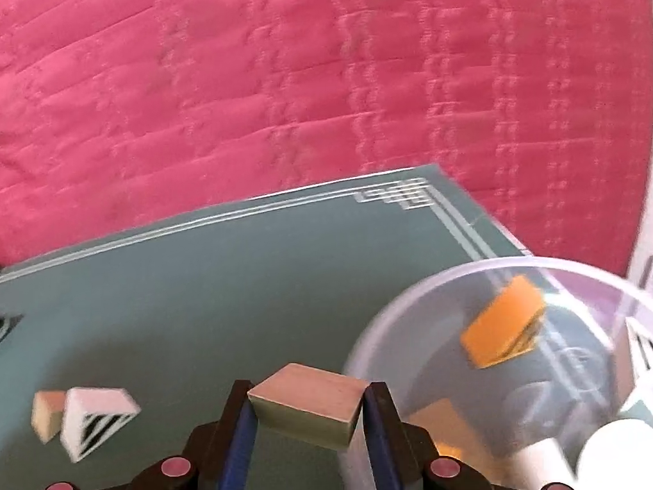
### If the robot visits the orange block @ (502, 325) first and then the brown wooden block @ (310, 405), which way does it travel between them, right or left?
Left

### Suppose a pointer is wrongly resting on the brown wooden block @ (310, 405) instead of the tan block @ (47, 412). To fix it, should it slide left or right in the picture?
Left

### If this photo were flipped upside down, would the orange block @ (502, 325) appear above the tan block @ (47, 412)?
No

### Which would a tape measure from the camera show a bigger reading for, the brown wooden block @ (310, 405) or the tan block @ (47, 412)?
The tan block

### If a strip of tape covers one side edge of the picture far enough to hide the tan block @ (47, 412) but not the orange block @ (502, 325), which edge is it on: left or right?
Left

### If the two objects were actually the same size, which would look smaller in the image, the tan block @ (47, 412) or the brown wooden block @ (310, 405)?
The tan block

